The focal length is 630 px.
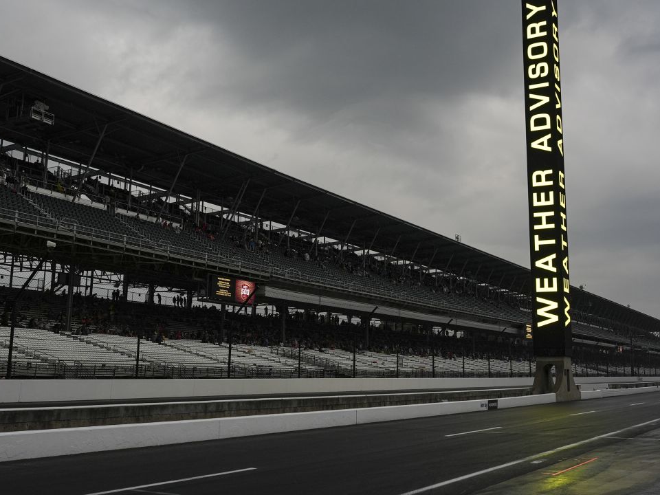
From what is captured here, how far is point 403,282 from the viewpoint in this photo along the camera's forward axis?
229ft

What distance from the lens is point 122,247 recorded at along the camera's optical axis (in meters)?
33.8

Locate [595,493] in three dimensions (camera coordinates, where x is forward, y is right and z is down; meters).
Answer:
(9.74, 3.97, 3.69)

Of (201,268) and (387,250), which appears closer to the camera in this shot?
(201,268)

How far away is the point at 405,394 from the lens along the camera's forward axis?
99.1 feet

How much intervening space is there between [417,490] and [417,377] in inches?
1474

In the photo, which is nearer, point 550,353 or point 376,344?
point 550,353

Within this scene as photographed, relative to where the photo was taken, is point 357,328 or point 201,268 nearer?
point 201,268

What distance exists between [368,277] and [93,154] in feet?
108

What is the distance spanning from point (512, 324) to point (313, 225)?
29.9 metres

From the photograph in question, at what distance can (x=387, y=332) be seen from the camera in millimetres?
67006

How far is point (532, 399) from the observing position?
35.4 meters

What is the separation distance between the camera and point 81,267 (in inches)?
1540

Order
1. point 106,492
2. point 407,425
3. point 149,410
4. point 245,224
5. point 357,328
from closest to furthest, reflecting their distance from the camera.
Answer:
point 106,492 → point 149,410 → point 407,425 → point 245,224 → point 357,328

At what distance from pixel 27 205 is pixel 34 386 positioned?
13.2 metres

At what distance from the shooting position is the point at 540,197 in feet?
132

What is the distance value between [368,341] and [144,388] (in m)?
33.7

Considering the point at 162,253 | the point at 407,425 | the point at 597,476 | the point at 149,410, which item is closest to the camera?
the point at 597,476

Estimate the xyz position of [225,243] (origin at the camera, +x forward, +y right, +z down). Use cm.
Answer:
(4831, -811, -34)

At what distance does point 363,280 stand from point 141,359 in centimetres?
3093

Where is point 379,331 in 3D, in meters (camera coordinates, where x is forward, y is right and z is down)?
(66.13, 5.09, 8.71)

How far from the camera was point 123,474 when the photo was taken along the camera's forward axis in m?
10.4

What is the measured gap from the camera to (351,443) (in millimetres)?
15853
